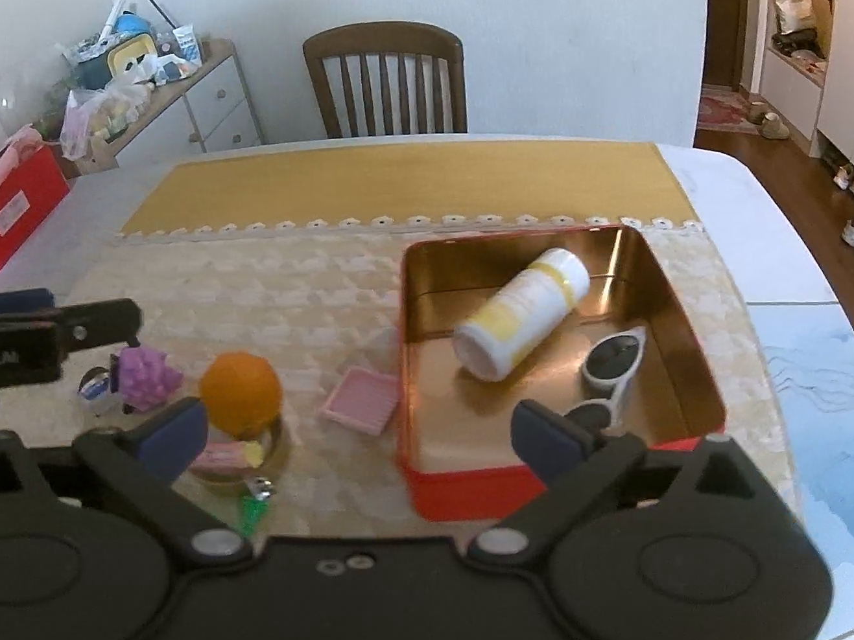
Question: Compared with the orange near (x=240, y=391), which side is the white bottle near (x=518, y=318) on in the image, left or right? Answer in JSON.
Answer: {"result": "right"}

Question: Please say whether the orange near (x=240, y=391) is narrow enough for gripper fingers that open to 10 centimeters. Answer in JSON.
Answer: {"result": true}

